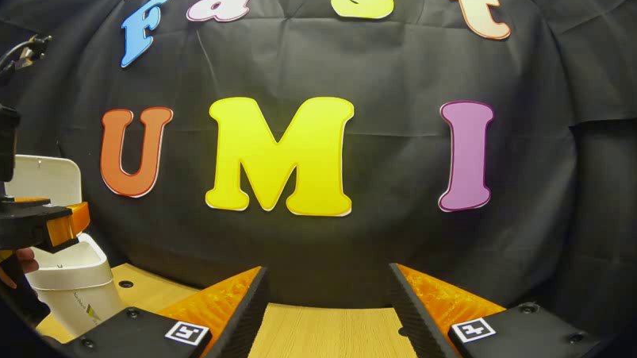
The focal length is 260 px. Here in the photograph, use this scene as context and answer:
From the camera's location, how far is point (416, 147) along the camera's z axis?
0.533 metres

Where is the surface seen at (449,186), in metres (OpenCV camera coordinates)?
(0.300, 0.026, 0.527)

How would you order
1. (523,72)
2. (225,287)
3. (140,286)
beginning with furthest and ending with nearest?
1. (140,286)
2. (523,72)
3. (225,287)

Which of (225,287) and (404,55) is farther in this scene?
(404,55)

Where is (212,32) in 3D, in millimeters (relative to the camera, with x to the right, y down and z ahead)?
(-314, -463, 564)

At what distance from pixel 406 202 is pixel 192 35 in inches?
31.11

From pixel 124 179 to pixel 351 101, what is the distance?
0.696 metres

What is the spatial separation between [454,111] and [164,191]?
0.775 metres

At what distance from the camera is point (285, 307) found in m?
0.634

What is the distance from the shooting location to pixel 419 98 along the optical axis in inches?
21.00

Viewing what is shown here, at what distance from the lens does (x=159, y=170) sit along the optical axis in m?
0.594

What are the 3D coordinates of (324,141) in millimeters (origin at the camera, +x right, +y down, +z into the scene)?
(14, -94, 556)

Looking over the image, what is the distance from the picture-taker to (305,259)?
59.0 centimetres

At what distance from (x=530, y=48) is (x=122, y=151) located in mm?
1344

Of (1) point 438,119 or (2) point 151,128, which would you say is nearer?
(1) point 438,119

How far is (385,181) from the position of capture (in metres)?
0.546

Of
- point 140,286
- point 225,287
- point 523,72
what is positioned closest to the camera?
point 225,287

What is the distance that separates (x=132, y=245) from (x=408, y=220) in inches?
32.25

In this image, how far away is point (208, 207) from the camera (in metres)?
0.589

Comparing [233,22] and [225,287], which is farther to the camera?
[233,22]

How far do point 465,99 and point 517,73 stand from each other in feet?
0.811

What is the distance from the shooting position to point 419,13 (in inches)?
21.39

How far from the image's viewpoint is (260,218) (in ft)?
1.906
